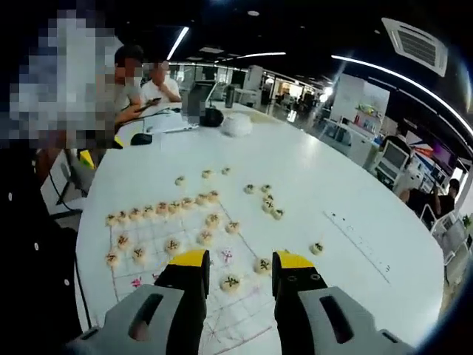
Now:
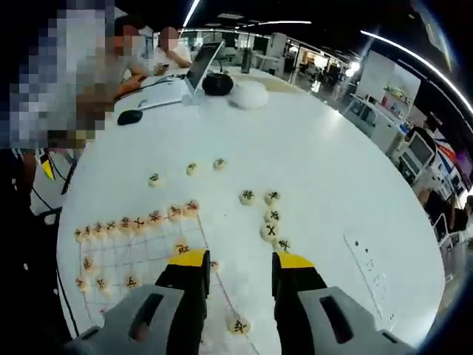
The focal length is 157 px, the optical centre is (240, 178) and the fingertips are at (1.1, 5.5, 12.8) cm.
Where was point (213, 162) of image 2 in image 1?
[222, 169]
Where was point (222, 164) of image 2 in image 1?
[228, 170]
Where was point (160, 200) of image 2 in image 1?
[187, 192]
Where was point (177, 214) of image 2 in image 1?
[204, 199]
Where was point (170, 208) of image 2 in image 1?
[198, 196]
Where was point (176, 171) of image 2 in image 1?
[192, 175]
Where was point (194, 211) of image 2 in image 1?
[216, 198]
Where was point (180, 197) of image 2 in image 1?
[202, 190]
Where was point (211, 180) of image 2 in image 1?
[222, 180]
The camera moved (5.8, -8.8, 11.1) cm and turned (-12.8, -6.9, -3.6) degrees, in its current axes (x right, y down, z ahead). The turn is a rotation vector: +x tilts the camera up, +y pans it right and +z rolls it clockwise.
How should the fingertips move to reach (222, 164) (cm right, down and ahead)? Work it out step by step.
Match in image 1: (228, 170)
Lens distortion: small
Without the rotation = (228, 170) rotated by (12.8, 6.9, 3.6) degrees = (249, 134)
Shift in y = 134 - 164 = -30 px
Pixels from centre = 134 - 178 = -44 px
Depth = (focal length · move down - pixels from centre · move ahead) / shift = (157 · (-8.8) - (-44) · 11.1) / (-30) = (-1381.6 - (-488.4)) / (-30) = -893.2 / (-30) = 29.8 cm
Right of the camera = (x - centre x) · depth / focal length = (222 - 240) · 29.8 / 157 = -3.4 cm
Down from the camera = (y - centre y) · depth / focal length = (164 - 178) · 29.8 / 157 = -2.7 cm
From the fingertips = (right, down, depth) - fingertips = (-3.4, -2.7, 29.8) - (1.1, 5.5, 12.8) = (-4.5, -8.2, 17.0) cm
Between the fingers? no
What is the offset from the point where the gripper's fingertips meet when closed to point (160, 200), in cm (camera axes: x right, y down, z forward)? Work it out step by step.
Match in image 1: (187, 192)
Lens distortion: too large to triangulate
Estimated depth ≈ 23.9 cm
Right of the camera ≈ -13.7 cm
Down from the camera ≈ 3.7 cm
From the fingertips = (right, down, depth) - fingertips = (-13.7, 3.7, 23.9) - (1.1, 5.5, 12.8) = (-14.8, -1.8, 11.1) cm
Between the fingers? no
